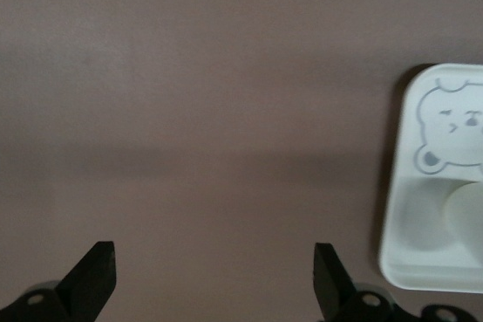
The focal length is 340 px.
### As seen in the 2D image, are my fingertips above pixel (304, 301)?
Yes.

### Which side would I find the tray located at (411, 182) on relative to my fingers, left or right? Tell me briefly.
Right.

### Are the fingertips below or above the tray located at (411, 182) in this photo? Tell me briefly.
The fingertips appear below the tray located at (411, 182) in the photo.

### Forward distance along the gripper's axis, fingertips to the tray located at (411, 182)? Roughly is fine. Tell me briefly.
159 mm.

